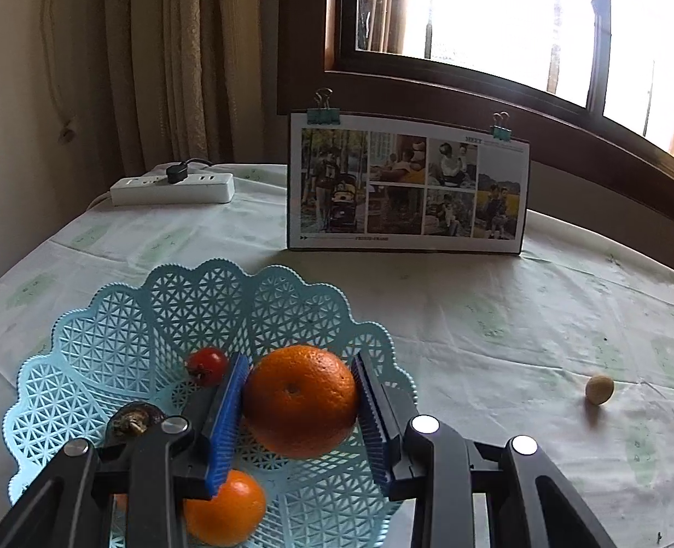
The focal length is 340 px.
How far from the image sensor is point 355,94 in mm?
688

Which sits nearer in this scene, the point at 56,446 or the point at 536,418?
the point at 56,446

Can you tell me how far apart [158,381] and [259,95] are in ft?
2.185

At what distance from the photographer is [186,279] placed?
0.707 ft

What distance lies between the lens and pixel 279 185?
1.548 feet

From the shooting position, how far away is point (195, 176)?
1.420 ft

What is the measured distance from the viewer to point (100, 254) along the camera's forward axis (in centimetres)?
30.6

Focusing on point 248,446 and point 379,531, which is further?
point 248,446

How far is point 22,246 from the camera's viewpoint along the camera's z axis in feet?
1.530

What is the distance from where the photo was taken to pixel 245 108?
66.0cm

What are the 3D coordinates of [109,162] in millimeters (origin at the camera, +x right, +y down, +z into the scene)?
(-553, -281, 658)

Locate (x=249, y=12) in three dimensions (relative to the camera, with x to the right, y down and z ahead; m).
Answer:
(-0.164, -0.548, 0.530)

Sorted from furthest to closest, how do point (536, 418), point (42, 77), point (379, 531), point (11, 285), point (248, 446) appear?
point (42, 77) > point (11, 285) > point (536, 418) > point (248, 446) > point (379, 531)

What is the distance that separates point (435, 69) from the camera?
70.2cm

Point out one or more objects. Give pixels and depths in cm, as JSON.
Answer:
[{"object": "basket", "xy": [169, 324], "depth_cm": 20.9}]

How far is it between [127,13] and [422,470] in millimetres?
882

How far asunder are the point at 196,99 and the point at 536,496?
2.456 feet

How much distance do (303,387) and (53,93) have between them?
0.794 meters
